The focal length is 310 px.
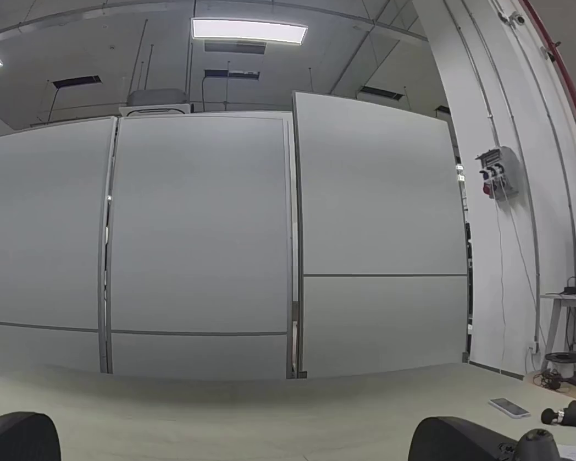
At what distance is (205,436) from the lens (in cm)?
63.1

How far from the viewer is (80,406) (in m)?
0.673

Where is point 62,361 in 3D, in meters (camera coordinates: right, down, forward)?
(-1.207, 0.690, 1.278)

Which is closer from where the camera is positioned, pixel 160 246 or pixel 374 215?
pixel 160 246

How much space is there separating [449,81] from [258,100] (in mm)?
5772

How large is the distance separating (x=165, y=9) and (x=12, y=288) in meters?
3.810

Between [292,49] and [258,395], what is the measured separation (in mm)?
6683

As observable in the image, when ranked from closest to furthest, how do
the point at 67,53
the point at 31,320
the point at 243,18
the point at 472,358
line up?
the point at 31,320, the point at 472,358, the point at 243,18, the point at 67,53

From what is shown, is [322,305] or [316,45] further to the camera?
[316,45]

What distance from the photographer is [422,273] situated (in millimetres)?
1827

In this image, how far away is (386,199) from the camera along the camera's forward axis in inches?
72.75

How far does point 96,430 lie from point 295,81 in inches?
305.22

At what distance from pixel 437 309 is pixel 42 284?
235.3 cm

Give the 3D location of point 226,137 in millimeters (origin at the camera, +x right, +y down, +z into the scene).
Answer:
(-336, -534, 1706)

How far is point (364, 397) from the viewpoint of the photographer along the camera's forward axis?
36.96 inches

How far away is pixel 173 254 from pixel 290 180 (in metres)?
0.754

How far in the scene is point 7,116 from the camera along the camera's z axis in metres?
6.005

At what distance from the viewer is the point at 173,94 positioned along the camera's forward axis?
4195 millimetres

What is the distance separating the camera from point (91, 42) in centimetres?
467.3

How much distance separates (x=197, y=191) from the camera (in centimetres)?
161.6

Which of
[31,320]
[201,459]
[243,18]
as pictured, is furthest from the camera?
[243,18]

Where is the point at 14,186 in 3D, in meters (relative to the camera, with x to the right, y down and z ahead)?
(-1.609, -0.326, 1.370)

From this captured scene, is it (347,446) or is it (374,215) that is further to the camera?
(374,215)
